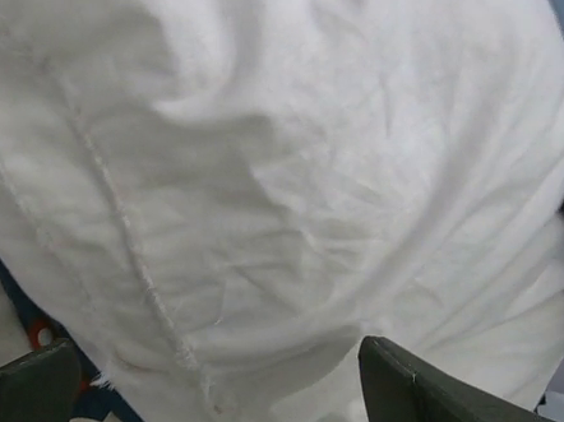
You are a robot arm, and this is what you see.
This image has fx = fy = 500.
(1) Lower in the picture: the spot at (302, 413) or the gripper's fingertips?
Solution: the spot at (302, 413)
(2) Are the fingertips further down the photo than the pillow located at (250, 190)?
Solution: yes
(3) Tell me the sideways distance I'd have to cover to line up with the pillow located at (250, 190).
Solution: right: 1 centimetre
